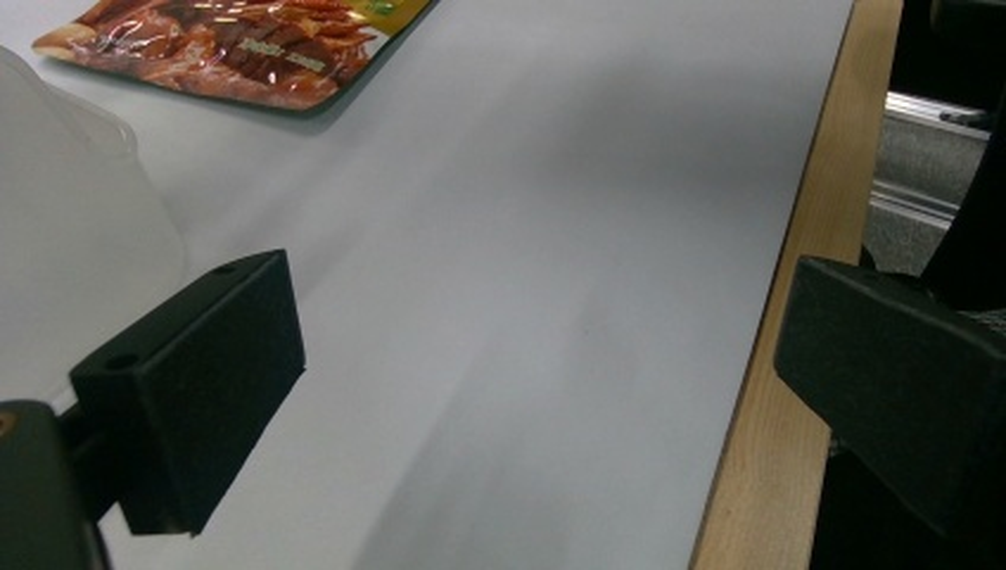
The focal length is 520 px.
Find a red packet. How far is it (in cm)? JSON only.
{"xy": [240, 48], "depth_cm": 24.7}
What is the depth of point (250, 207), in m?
0.199
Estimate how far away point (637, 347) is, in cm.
16.6
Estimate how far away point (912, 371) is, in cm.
7.0
